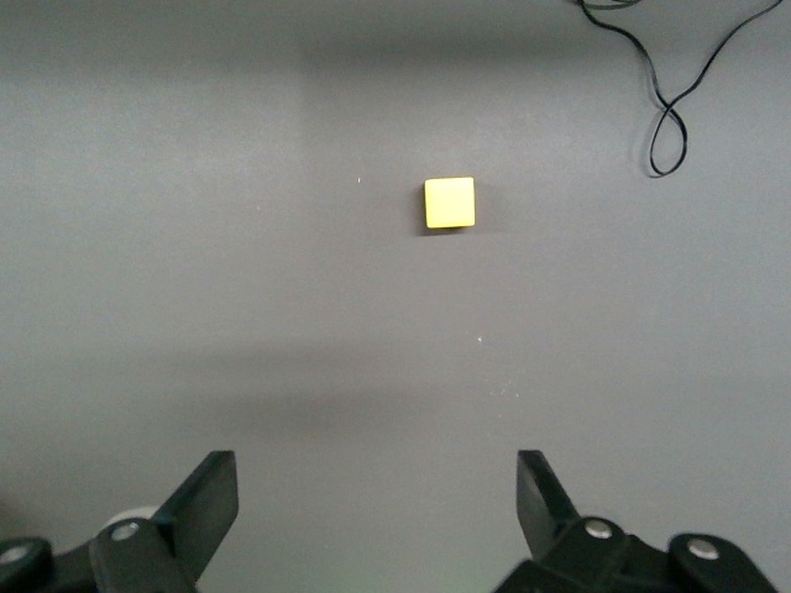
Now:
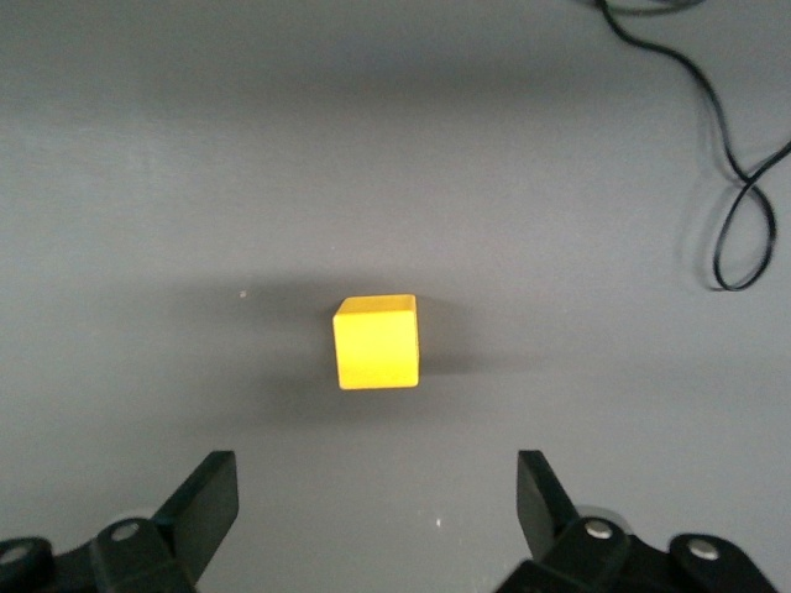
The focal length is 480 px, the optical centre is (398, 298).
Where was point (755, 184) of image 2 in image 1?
[672, 108]
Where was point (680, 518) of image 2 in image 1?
[636, 332]
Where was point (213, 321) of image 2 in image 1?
[337, 200]
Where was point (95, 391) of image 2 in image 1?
[256, 249]
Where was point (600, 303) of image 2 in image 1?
[581, 186]
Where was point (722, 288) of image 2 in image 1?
[657, 175]
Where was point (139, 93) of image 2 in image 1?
[299, 54]
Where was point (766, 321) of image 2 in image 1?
[684, 198]
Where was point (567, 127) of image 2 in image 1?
[560, 76]
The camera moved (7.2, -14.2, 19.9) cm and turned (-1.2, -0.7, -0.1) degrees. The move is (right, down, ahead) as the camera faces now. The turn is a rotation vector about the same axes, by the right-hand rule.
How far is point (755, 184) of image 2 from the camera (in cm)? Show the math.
In image 1: (672, 108)
Lens distortion: small
Corrected for the turn = (672, 108) rotated by (1.2, 0.7, 0.1) degrees = (683, 95)
Parallax in y = 95 - 184 = -89 px
Pixels from centre = 95 - 298 = -203 px
Depth = (focal length * move down - pixels from centre * move ahead) / parallax = (480 * (-14.2) - (-203) * 19.9) / (-89) = (-6816 - (-4039.7)) / (-89) = -2776.3 / (-89) = 31.2 cm
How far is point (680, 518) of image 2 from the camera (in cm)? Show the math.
In image 1: (636, 332)
Lens distortion: small
Corrected for the turn = (636, 332) rotated by (1.2, 0.7, 0.1) degrees = (643, 323)
Parallax in y = 323 - 518 = -195 px
Pixels from centre = 323 - 298 = 25 px
Depth = (focal length * move down - pixels from centre * move ahead) / parallax = (480 * (-14.2) - 25 * 19.9) / (-195) = (-6816 - 497.5) / (-195) = -7313.5 / (-195) = 37.5 cm
